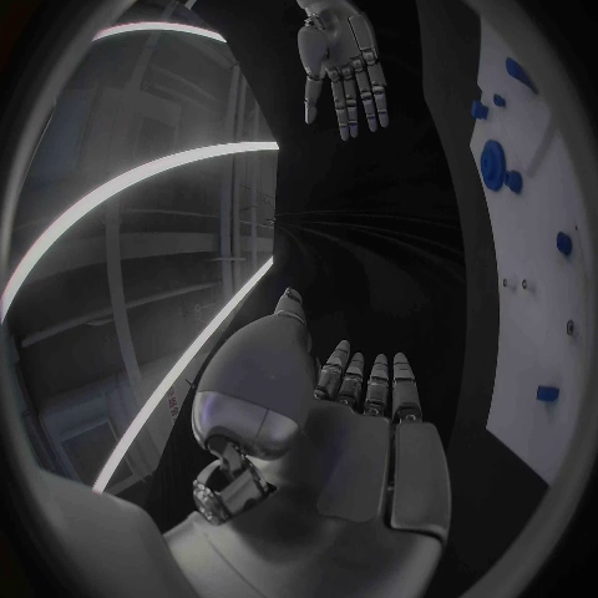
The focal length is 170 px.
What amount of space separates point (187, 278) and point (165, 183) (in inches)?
42.23

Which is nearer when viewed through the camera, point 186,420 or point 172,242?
point 186,420

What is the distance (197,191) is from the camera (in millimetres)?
1970

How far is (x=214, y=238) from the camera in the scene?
2.177 m

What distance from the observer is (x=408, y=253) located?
77.5 centimetres

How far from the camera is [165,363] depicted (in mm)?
1870

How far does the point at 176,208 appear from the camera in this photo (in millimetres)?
1763

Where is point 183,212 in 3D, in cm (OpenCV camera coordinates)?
(-157.5, -93.5, 184.6)

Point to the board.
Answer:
(537, 287)

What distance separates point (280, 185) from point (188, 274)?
5.032 ft

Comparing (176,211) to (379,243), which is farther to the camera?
(176,211)

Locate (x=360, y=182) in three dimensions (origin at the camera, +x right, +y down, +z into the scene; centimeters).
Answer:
(38.5, -61.7, 98.3)

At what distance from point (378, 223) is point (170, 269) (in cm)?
226.9

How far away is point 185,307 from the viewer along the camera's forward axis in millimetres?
2042

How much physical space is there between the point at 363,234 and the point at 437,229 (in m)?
0.436

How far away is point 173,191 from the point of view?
5.584ft

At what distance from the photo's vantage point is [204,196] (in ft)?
6.800

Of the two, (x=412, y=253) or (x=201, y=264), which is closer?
(x=412, y=253)
